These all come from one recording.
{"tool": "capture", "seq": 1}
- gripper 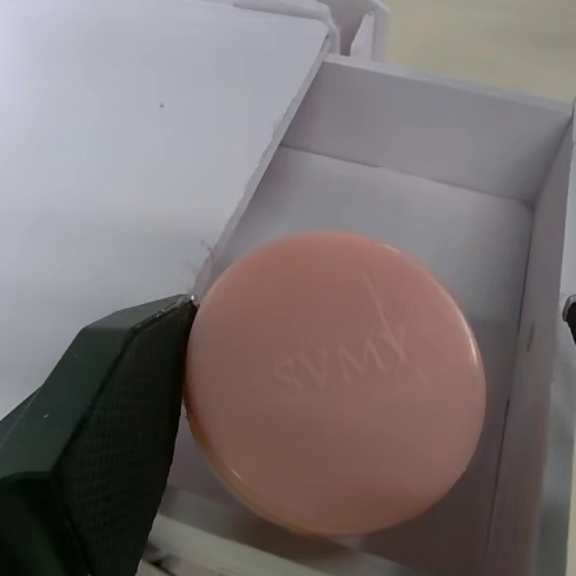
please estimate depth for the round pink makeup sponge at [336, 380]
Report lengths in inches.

3.4 inches

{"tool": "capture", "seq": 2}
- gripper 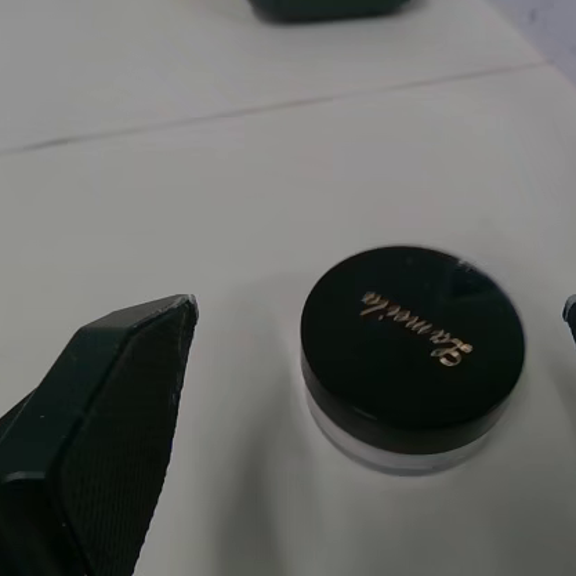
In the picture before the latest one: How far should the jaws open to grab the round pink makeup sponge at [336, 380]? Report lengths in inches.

1.9 inches

